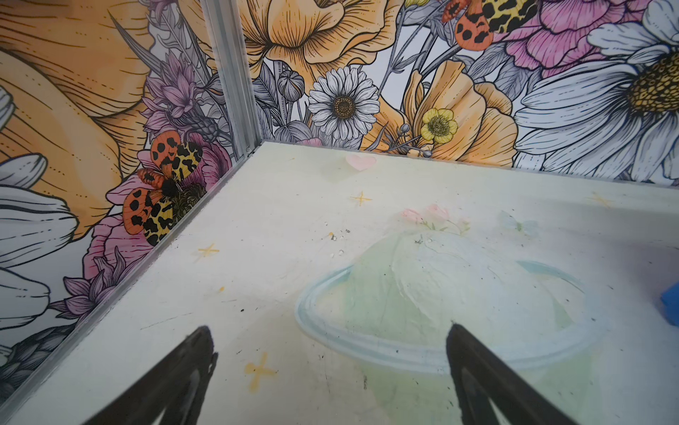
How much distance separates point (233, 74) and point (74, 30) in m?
0.221

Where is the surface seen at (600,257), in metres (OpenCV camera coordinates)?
(0.290, 0.053, 0.257)

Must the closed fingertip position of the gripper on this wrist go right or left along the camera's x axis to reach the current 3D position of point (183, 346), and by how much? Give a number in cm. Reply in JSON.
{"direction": "left", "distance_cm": 5.0}

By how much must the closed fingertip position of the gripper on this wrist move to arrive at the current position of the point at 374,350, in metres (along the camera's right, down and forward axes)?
(0.035, 0.058, 0.097)

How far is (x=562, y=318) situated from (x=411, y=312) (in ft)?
0.429

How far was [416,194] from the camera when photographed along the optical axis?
0.340 meters

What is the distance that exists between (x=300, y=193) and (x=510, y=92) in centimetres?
34.5

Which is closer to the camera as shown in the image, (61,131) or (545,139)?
(61,131)

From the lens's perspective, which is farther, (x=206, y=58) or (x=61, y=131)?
(x=206, y=58)

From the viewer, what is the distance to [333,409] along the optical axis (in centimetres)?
16.4

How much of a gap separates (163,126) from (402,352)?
372 mm

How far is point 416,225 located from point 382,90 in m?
0.230

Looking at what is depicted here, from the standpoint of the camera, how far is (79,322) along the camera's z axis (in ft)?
0.831

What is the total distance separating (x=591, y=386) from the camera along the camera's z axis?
0.173 meters

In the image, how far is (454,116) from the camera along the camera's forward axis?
0.395 m

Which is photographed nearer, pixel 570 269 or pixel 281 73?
pixel 570 269

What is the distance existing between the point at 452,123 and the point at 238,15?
15.21 inches

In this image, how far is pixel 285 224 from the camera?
0.974ft

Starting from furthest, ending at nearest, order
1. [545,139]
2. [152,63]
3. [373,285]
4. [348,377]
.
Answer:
[545,139] → [152,63] → [373,285] → [348,377]

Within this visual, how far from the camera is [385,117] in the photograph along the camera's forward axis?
42.4 cm

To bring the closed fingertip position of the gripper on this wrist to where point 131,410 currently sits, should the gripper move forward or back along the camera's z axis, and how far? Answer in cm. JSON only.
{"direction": "back", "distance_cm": 3.5}

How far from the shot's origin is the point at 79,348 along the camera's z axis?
19.3 cm

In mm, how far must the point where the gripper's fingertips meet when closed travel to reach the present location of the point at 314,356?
113

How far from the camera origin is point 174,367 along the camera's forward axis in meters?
0.073

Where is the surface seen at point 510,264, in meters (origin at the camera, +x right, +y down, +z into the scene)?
(0.189, 0.058, 0.252)

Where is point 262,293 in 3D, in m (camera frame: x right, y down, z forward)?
(-0.067, 0.079, 0.229)

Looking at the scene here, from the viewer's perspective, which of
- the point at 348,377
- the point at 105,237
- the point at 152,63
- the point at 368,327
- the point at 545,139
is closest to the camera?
the point at 348,377
